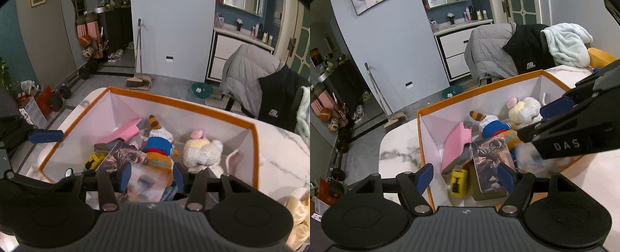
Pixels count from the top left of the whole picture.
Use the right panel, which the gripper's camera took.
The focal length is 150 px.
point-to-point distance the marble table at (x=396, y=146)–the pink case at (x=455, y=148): 21.4 centimetres
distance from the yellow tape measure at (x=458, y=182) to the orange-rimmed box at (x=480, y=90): 18.0 centimetres
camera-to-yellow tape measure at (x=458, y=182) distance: 22.6 centimetres
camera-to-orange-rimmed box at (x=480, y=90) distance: 29.3 centimetres
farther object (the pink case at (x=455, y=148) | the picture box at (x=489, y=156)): the pink case
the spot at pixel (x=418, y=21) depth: 123.5 centimetres
